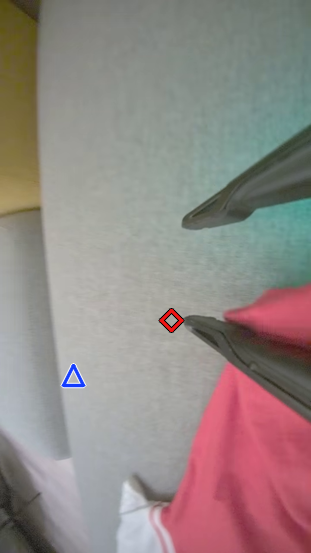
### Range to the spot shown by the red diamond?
15.8 cm.

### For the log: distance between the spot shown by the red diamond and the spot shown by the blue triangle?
17.3 cm.

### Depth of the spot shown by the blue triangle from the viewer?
25.2 cm.

